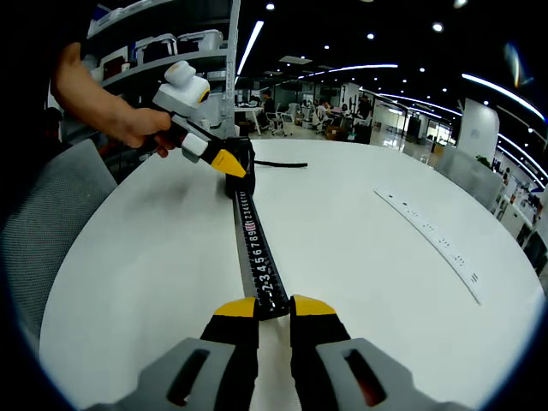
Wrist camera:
Measured in 3D, the distance from pixel column 124, row 234 to pixel column 263, row 290 is 220 millimeters.
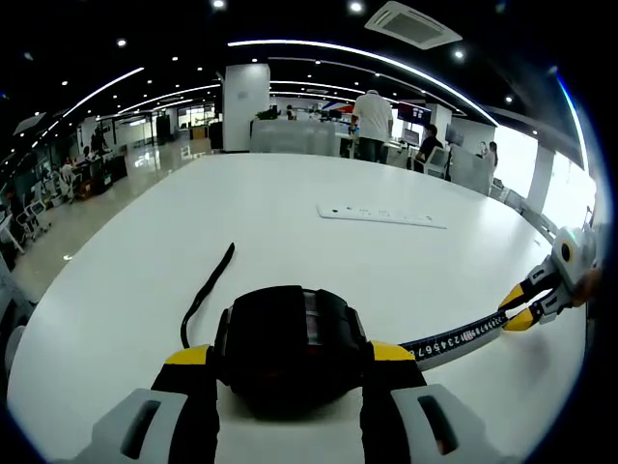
Measured in 3D, the distance from pixel column 412, row 95 to pixel column 275, row 259 is 7367 millimeters.
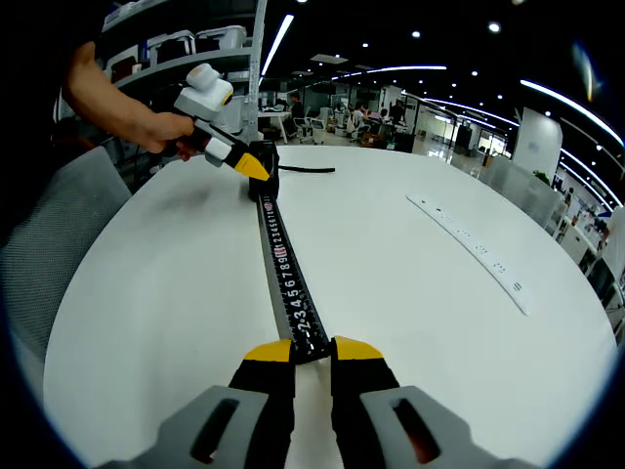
Measured in 3D, the distance from pixel column 409, row 379 to pixel column 449, row 248 is 198 millimeters.
